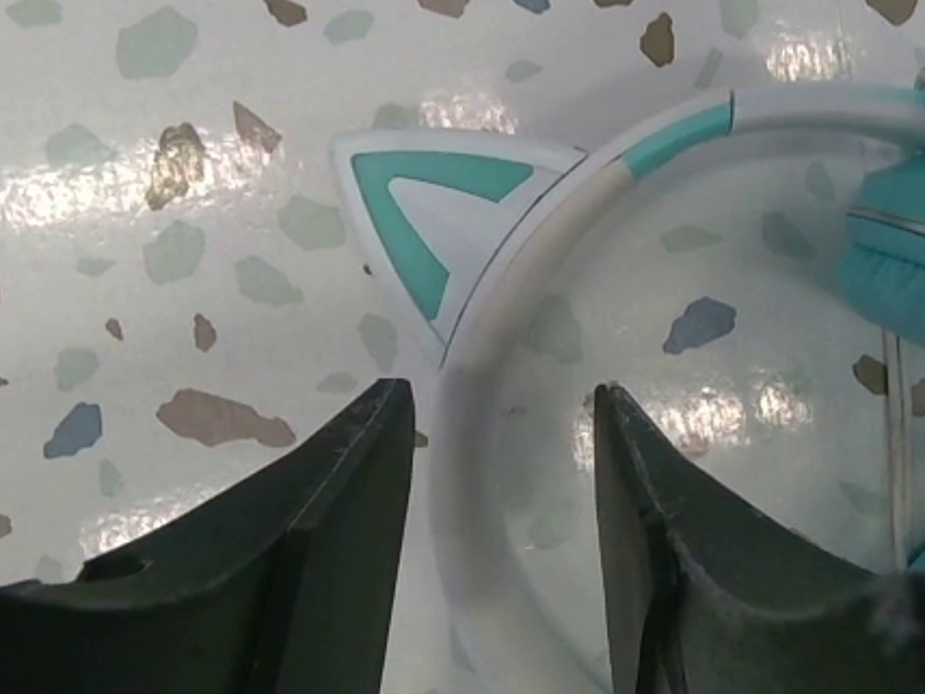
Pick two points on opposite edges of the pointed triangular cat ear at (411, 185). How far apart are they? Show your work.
Actual size ≈ 3.9 cm
Endpoints: (342, 136), (498, 248)
Size in the image = √((498 - 342)² + (248 - 136)²) = 192 px
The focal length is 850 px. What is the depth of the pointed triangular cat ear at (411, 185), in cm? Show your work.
Depth = focal length · actual size / size in the image = 850 · 3.9 / 192 = 17.3 cm
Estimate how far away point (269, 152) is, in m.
0.195
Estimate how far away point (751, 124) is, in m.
0.161
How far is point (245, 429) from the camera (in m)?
0.196
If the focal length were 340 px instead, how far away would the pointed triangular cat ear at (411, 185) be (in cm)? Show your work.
Depth = focal length · actual size / size in the image = 340 · 3.9 / 192 = 6.9 cm
